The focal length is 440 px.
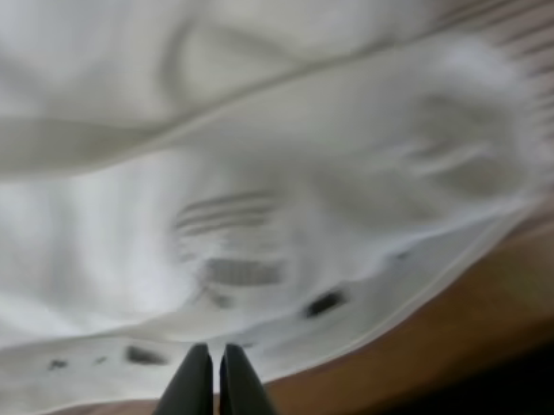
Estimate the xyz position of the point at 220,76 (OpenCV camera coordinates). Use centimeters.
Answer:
(-1.7, -3.8, 12.8)

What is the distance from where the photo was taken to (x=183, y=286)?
4.63 inches

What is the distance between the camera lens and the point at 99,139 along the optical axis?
108 millimetres

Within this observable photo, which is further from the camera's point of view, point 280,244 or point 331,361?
point 331,361

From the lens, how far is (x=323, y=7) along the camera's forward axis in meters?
0.135

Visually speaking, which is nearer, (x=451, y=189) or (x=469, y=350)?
(x=451, y=189)

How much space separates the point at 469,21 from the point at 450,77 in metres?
0.028

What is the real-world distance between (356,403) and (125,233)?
0.180 m

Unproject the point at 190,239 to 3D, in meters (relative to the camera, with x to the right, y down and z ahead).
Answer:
(-0.023, 0.008, 0.114)

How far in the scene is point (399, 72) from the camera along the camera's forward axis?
0.440 feet

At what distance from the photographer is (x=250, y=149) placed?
4.61 inches

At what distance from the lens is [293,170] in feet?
0.395

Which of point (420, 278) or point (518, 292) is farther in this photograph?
point (518, 292)

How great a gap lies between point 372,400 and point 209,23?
8.13 inches

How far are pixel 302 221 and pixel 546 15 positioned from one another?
0.389 feet

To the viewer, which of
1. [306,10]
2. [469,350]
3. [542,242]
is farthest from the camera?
[469,350]

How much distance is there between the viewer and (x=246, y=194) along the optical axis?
4.51 inches

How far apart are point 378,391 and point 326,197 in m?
0.158

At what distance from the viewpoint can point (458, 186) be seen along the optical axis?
14.1cm

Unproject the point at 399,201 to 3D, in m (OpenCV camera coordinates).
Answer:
(0.035, -0.002, 0.132)

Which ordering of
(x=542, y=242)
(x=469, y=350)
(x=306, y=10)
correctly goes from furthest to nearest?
(x=469, y=350), (x=542, y=242), (x=306, y=10)

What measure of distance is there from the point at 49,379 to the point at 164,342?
0.111ft

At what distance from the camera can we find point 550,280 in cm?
23.0
